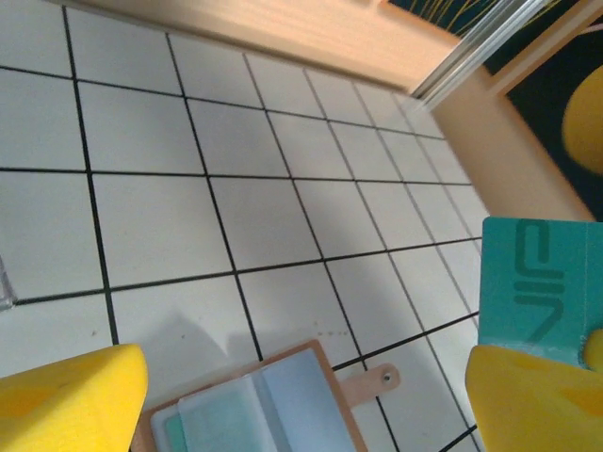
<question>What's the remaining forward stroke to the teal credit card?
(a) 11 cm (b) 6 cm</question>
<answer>b</answer>
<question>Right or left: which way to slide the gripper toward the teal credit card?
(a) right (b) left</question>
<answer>a</answer>
